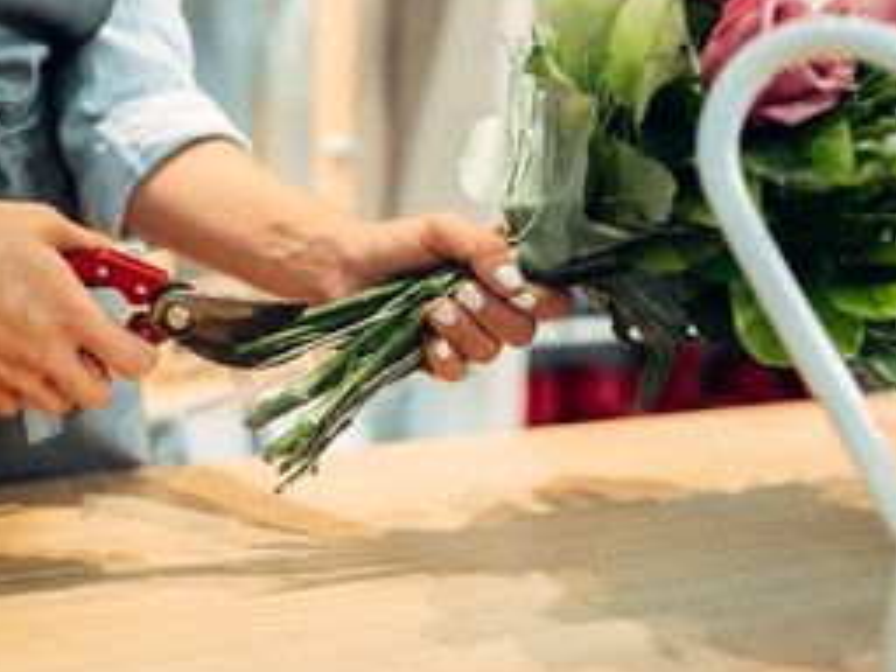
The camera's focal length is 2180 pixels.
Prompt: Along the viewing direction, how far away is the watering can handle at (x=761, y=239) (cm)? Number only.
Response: 78.9

